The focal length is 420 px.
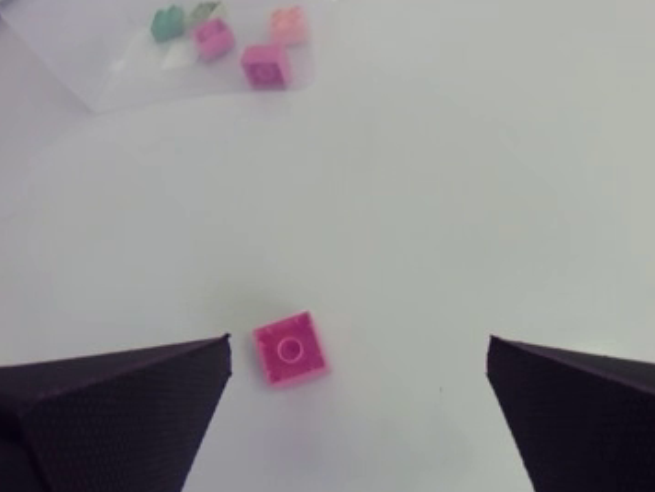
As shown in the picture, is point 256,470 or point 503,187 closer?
point 256,470

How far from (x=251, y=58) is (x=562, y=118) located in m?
0.240

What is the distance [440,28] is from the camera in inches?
12.94

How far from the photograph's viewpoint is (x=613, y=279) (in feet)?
0.707

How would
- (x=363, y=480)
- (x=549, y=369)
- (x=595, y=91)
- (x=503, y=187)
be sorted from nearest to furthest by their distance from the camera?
(x=549, y=369) < (x=363, y=480) < (x=503, y=187) < (x=595, y=91)

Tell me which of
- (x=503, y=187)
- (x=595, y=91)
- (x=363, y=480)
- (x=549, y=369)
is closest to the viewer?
(x=549, y=369)

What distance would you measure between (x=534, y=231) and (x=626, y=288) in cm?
7.2

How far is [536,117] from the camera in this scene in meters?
0.274

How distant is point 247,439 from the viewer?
0.212 meters

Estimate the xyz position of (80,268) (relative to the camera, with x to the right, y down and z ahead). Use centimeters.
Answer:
(-18.7, 1.7, 27.6)

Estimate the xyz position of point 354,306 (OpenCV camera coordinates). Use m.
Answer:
(0.015, 0.034, 0.235)

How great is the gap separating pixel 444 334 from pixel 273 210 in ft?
0.432

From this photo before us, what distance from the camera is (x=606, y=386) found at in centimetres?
5.4

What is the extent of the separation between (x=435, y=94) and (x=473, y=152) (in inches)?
2.34

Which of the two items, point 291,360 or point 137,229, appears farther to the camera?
point 137,229

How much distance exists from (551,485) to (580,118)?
0.953ft

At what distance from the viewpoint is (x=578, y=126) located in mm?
266

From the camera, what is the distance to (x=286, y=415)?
21.5 cm

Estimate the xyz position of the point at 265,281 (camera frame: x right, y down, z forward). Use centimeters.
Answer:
(-3.7, 2.1, 25.0)

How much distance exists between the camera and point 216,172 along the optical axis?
29.1cm

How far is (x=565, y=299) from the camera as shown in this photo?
0.216 metres

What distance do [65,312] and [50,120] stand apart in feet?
0.757

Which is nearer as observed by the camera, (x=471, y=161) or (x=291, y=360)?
(x=291, y=360)
